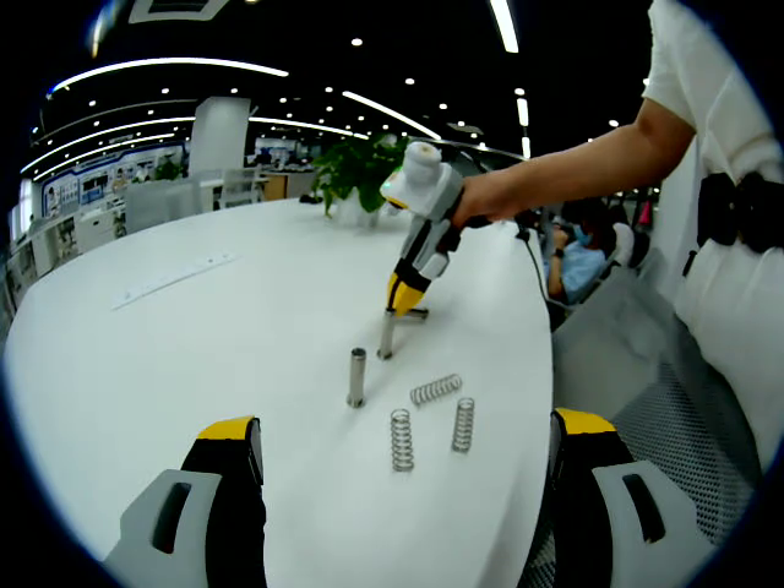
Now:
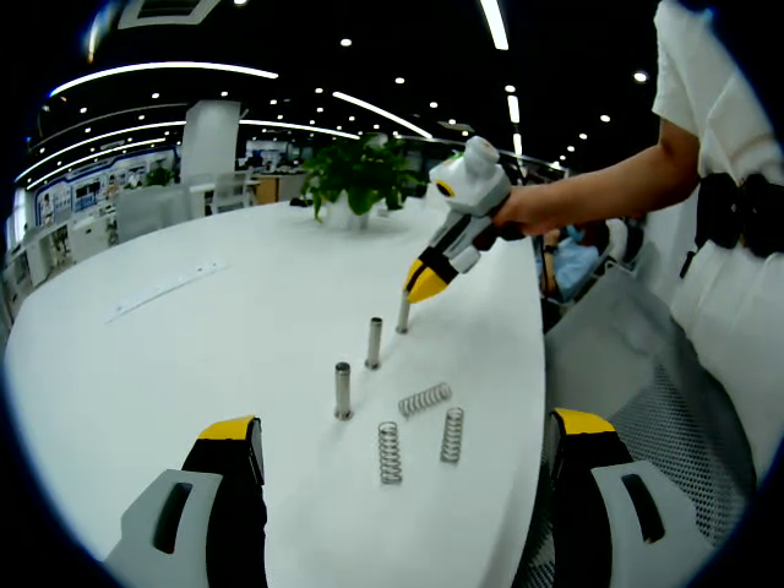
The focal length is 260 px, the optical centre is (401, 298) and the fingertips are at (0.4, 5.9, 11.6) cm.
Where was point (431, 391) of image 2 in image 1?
[443, 381]
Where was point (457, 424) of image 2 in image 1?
[468, 414]
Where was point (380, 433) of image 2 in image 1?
[392, 420]
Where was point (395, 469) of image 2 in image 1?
[408, 456]
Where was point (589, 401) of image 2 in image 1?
[594, 398]
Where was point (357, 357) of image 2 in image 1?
[369, 346]
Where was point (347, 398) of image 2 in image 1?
[360, 385]
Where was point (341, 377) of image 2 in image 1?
[356, 363]
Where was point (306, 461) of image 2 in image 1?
[317, 449]
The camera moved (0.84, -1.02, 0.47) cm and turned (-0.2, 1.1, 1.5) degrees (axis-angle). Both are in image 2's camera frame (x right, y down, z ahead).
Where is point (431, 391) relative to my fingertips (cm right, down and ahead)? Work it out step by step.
Match in image 1: (443, 381)
Lens distortion: too large to triangulate
Depth by eye: about 24.6 cm
Right of the camera: about 3.0 cm
Down from the camera: about 9.2 cm
From the fingertips = (right, down, depth) - fingertips = (3.0, 9.2, 24.6) - (0.4, 5.9, 11.6) = (2.6, 3.3, 13.0) cm
Is that point where the fingertips would close? no
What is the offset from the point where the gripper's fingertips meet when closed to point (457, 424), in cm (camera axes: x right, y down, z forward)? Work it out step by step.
Match in image 1: (468, 414)
Lens distortion: too large to triangulate
Depth by eye: about 20.9 cm
Right of the camera: about 5.0 cm
Down from the camera: about 11.2 cm
From the fingertips = (right, down, depth) - fingertips = (5.0, 11.2, 20.9) - (0.4, 5.9, 11.6) = (4.6, 5.3, 9.3) cm
Is that point where the fingertips would close? no
